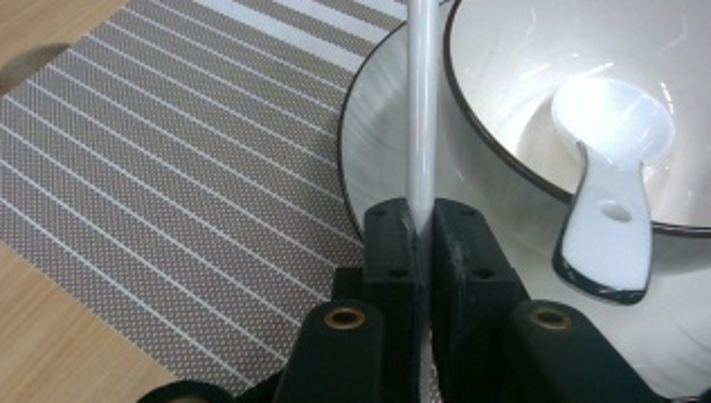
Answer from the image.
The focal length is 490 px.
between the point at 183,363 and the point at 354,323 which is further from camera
The point at 183,363.

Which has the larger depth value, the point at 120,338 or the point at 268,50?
The point at 268,50.

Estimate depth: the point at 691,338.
6 inches.

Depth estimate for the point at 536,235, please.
5 inches.

